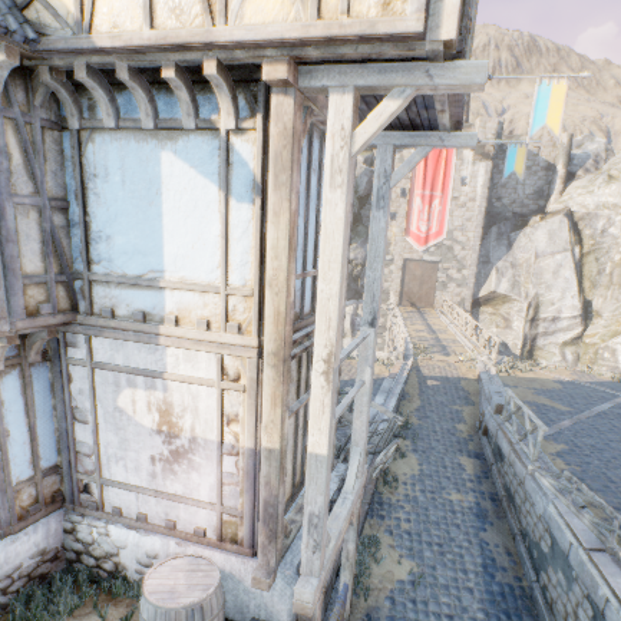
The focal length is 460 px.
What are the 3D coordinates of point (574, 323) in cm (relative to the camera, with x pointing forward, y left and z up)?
(3423, -1997, -115)

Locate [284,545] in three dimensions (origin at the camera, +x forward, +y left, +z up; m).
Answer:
(6.16, 0.37, -3.36)

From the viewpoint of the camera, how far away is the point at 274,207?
201 inches

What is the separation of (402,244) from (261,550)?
35071mm

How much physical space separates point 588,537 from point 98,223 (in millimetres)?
9818

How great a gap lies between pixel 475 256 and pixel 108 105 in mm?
36126

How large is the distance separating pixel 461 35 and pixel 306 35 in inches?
54.2

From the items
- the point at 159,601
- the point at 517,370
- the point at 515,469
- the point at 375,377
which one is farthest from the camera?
the point at 517,370

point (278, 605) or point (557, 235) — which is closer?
point (278, 605)

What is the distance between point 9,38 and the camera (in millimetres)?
5065

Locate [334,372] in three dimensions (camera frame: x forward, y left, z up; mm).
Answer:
(5197, -284, -733)

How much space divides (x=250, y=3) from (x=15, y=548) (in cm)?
716

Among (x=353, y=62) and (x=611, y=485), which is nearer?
(x=353, y=62)

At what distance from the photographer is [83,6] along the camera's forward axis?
199 inches

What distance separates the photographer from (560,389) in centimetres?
1810

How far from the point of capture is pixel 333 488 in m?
7.88

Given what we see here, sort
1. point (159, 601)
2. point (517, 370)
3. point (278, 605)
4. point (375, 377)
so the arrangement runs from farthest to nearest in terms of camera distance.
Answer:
point (517, 370) → point (375, 377) → point (278, 605) → point (159, 601)

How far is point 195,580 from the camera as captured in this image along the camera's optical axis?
5.37 metres

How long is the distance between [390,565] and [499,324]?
31122 millimetres

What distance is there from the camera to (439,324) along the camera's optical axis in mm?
31246

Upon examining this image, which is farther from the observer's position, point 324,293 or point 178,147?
point 178,147

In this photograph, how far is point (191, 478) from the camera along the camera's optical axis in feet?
20.3

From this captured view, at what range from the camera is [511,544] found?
10910 millimetres
